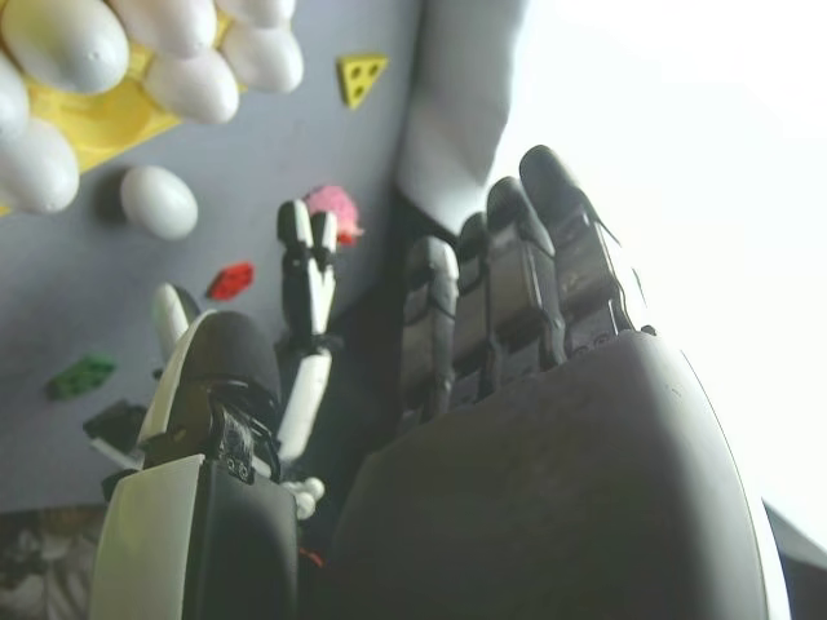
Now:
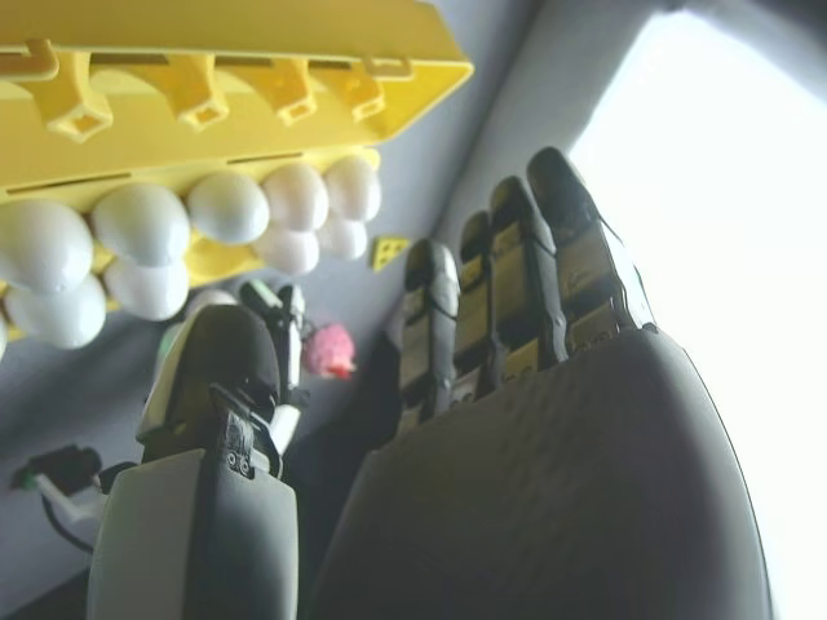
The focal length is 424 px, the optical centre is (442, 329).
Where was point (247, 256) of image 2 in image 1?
[150, 111]
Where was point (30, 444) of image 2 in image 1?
[38, 361]
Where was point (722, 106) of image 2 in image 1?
out of view
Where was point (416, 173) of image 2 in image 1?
out of view
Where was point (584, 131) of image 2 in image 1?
out of view
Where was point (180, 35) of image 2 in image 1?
out of view
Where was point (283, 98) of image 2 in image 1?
out of view
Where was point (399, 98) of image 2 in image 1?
out of view
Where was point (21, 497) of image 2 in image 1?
[64, 405]
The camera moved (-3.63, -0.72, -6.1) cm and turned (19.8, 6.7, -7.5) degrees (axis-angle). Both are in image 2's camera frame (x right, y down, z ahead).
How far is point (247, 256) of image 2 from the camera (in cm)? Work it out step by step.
Match in image 1: (150, 111)
Lens distortion: small
With the camera's turn undone = (150, 111) rotated by (-19.8, -6.7, 7.5) degrees = (135, 227)
Shift in x = 135 - 247 = -112 px
Pixels from centre = 135 - 442 = -307 px
Depth = (focal length · move right - pixels from centre · move ahead) / shift = (424 · (-3.63) - (-307) · (-6.1)) / (-112) = (-1539.12 - 1872.7) / (-112) = -3411.82 / (-112) = 30.5 cm
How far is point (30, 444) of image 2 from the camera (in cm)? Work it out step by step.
Match in image 1: (38, 361)
Lens distortion: too large to triangulate
Estimated depth ≈ 33.9 cm
